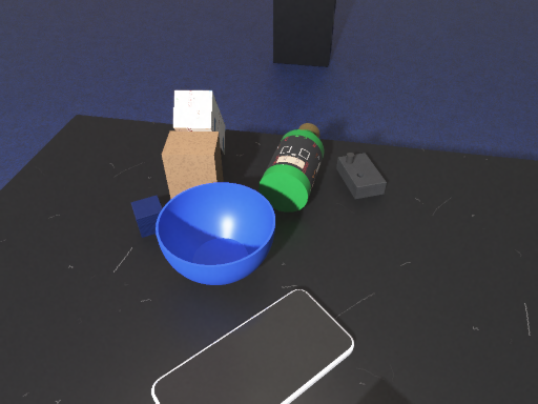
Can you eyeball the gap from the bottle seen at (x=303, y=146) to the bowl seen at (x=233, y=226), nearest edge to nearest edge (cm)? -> 4 centimeters
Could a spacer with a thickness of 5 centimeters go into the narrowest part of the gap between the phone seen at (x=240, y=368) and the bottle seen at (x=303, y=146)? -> yes
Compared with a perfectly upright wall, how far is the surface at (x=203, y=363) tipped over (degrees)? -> 90 deg
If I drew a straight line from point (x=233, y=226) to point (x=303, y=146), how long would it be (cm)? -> 13 centimeters
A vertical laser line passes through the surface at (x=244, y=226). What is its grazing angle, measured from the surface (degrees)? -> 38 deg
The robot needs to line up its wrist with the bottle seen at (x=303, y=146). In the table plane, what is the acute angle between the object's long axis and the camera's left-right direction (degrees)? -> 73 deg
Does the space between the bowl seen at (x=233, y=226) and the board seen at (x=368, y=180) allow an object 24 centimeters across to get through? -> no
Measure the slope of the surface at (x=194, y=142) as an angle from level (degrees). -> 0 deg
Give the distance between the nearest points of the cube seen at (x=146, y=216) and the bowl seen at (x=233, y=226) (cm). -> 3 centimeters
